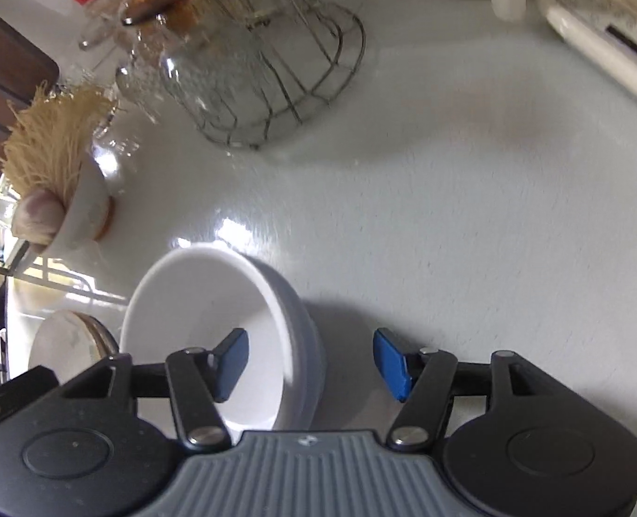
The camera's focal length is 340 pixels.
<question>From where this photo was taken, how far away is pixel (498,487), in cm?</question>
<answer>4.0</answer>
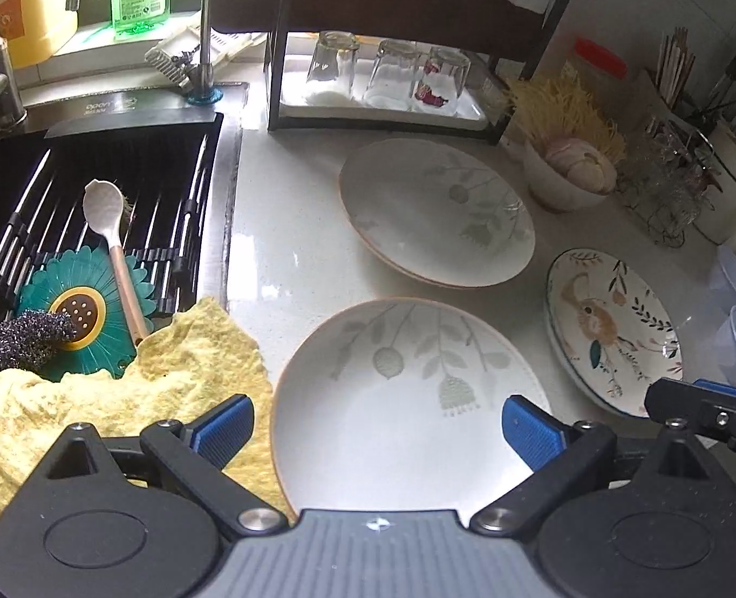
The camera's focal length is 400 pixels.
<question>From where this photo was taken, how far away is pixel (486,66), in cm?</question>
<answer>46.6</answer>
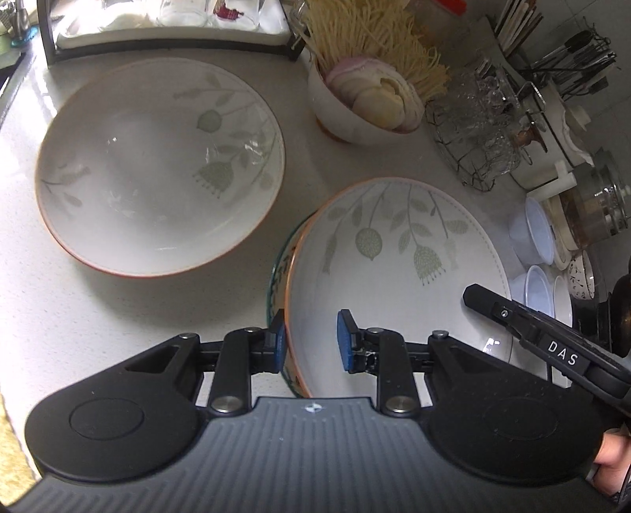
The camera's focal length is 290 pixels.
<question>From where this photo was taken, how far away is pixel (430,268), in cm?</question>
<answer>21.9</answer>
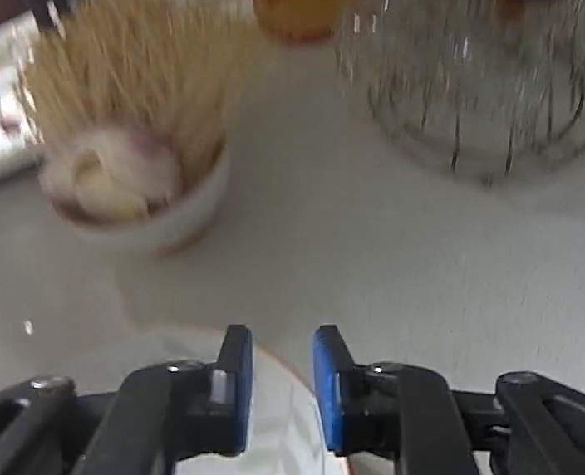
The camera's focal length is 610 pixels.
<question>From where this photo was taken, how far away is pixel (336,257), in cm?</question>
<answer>36.5</answer>
